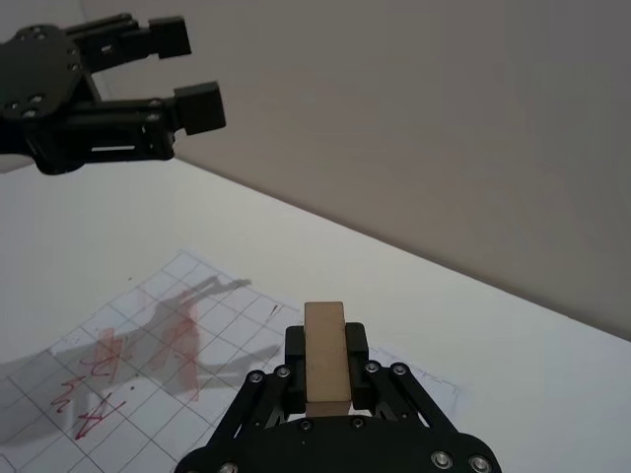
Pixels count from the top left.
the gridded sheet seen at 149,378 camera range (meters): 0.290
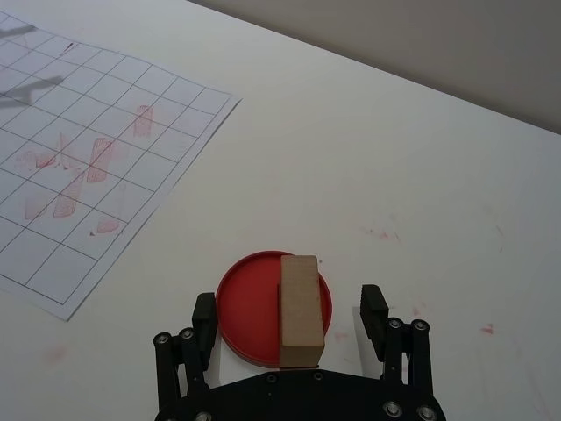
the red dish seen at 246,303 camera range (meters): 0.191
